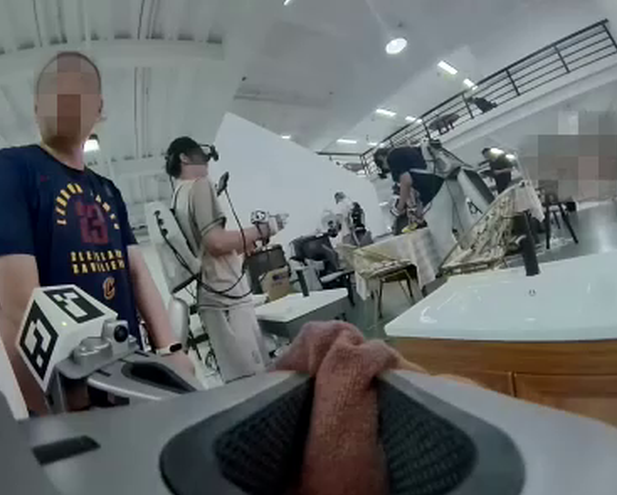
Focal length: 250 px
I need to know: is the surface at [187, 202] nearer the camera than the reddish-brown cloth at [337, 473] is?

no

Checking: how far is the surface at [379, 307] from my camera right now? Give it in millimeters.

I'd estimate 2194 millimeters.

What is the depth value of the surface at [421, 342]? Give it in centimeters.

It's 53.4 centimeters away.

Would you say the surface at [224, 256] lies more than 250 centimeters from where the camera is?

no

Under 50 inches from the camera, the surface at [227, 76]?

no

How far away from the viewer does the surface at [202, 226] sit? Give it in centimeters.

It's roughly 112.1 centimeters from the lens.

